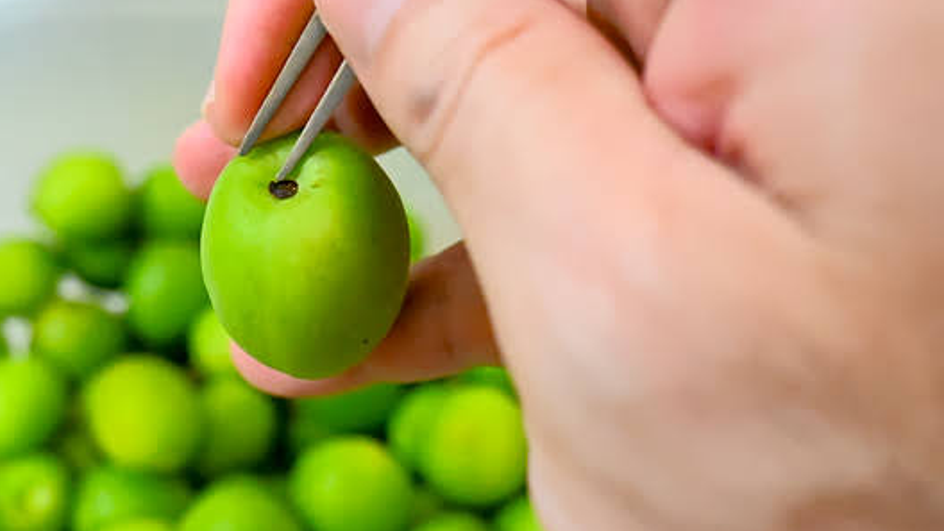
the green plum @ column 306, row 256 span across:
2.8 centimeters.
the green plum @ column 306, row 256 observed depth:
24.6 centimeters.
